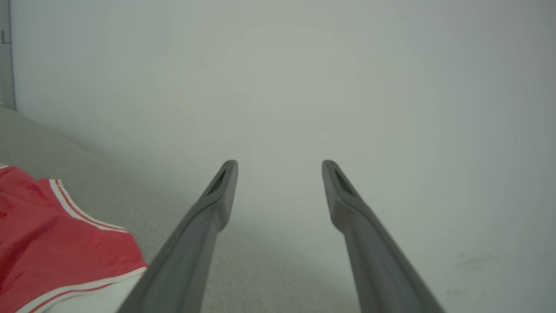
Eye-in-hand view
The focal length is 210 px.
(1) Is the gap between the camera and the surface at column 81, row 189 smaller than 20 centimetres? (Y/N)
Solution: N.
(2) Is the gap between the camera and the surface at column 415, row 208 smaller than 100 centimetres? (Y/N)
Solution: Y.
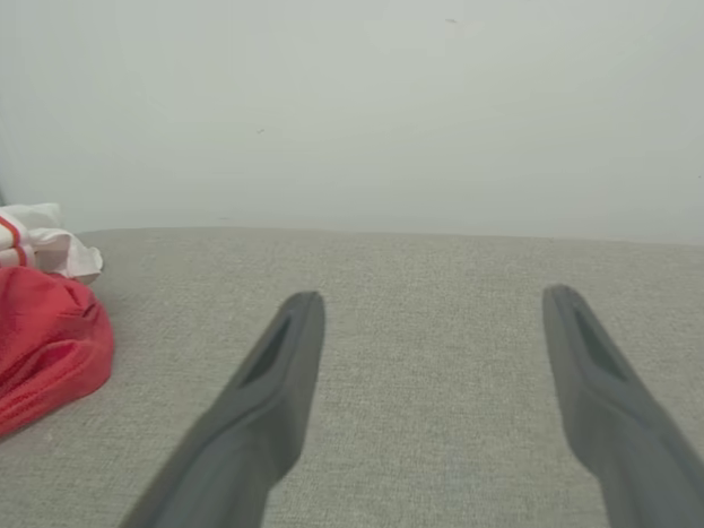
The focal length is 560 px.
(3) Is the gap between the camera and the surface at column 255, row 69 smaller than 30 centimetres? (Y/N)
Solution: N.
(4) Is the gap between the camera and the surface at column 478, row 477 smaller than 10 centimetres? (Y/N)
Solution: N.
